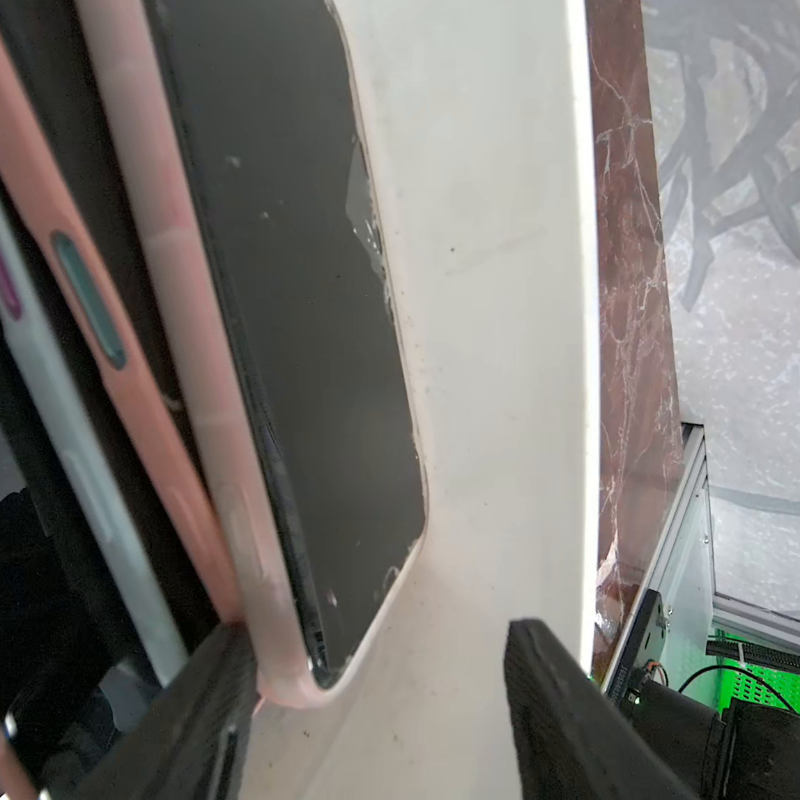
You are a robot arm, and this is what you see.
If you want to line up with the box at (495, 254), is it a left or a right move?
Right.
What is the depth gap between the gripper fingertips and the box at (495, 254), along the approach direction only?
7.1cm.
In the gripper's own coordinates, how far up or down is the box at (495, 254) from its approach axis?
Up by 5.8cm.
